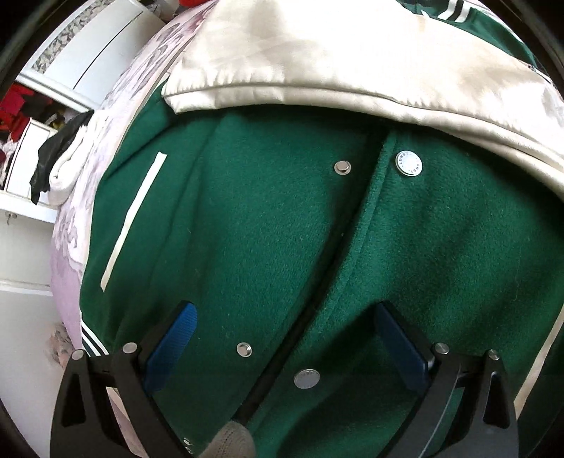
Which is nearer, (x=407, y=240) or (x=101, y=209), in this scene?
(x=407, y=240)

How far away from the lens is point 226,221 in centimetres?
14.3

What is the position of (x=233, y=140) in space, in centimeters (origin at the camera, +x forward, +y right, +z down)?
(16.0, -4.3, -8.0)

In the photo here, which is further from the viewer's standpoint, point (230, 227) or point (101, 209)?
point (101, 209)

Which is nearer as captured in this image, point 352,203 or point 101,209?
point 352,203

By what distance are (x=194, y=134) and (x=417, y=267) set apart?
215 mm

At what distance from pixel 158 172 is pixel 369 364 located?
0.240 m

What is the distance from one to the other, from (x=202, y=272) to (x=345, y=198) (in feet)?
0.350

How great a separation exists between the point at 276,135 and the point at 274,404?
0.185m

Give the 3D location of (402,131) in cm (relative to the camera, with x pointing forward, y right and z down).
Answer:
(11.6, 7.9, -7.1)

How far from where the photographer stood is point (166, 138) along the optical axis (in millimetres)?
195

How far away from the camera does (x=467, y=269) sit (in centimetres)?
8.7

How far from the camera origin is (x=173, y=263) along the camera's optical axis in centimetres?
15.5

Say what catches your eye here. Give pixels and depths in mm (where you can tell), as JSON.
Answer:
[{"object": "cream sleeve", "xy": [317, 59]}, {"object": "green varsity jacket", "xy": [282, 229], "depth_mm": 131}, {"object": "pale pink floral sheet", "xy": [71, 246]}]

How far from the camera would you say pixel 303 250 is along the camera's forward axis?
12.3 cm

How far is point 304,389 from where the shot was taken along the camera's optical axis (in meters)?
0.103

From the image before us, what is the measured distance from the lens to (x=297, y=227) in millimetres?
128

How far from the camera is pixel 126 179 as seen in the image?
0.201 m
